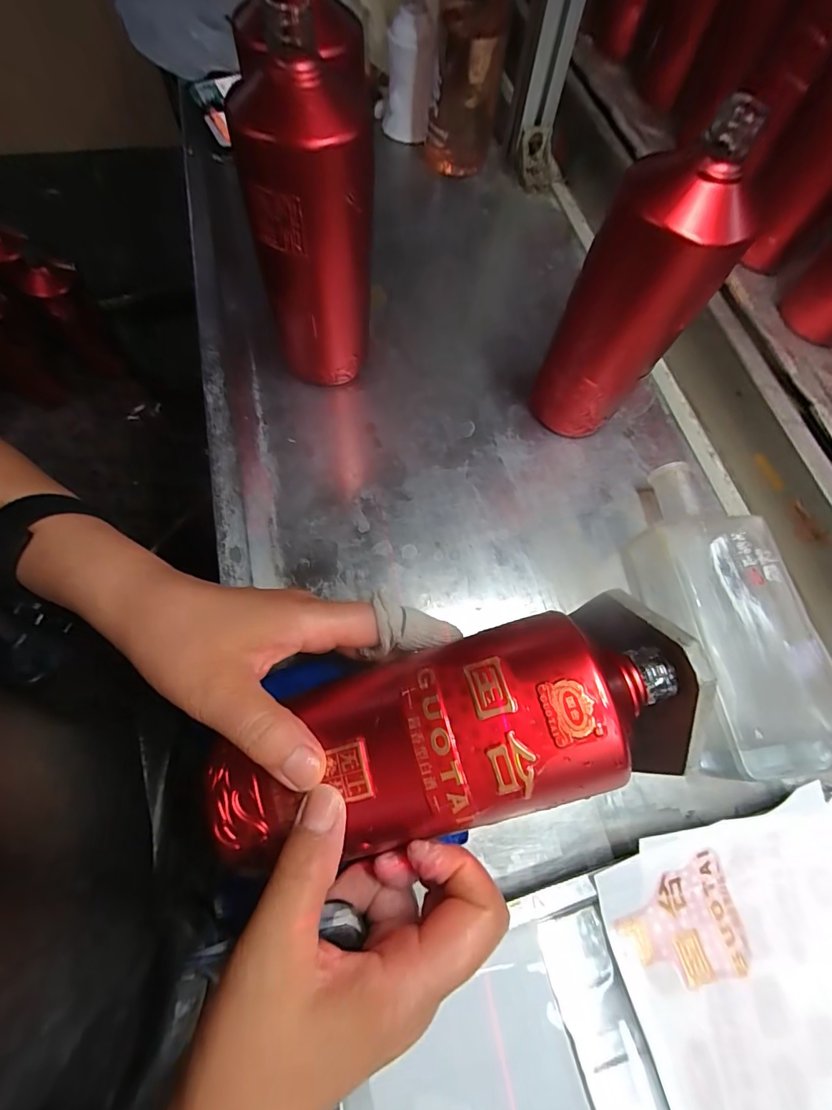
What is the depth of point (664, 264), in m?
0.30
